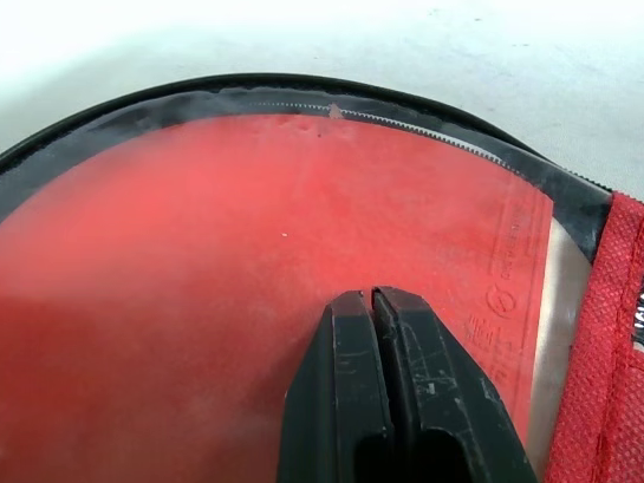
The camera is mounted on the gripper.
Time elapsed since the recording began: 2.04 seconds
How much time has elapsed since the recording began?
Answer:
The time elapsed since the recording began is 2.04 seconds.
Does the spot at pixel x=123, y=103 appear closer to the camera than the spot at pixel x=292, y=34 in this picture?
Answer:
Yes.
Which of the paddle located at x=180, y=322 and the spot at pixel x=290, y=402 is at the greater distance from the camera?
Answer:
The paddle located at x=180, y=322.
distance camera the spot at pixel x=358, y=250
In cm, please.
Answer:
About 11.6 cm.
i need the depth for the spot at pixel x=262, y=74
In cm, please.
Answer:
About 15.7 cm.
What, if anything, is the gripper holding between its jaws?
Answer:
Nothing
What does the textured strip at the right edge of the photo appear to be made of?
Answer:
Woven fabric
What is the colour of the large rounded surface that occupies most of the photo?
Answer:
Red
